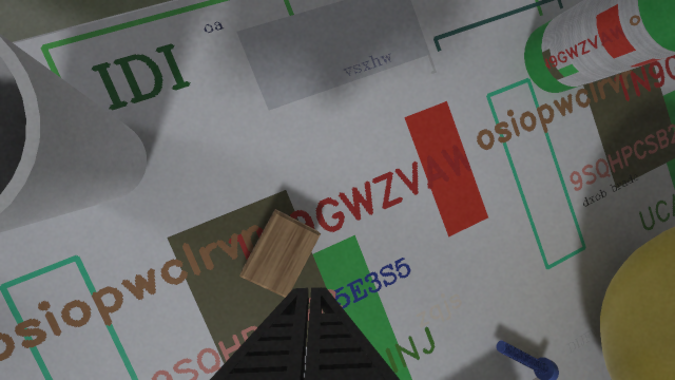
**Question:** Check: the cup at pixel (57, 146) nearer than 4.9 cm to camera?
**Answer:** No.

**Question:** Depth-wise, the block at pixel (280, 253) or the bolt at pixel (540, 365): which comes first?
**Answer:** The block.

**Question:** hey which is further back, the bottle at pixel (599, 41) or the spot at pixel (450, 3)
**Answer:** The spot at pixel (450, 3).

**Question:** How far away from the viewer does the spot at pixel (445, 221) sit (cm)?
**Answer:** 21.4 cm.

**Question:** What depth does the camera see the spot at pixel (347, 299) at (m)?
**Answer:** 0.200 m.

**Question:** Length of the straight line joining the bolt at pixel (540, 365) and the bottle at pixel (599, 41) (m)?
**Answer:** 0.207 m.

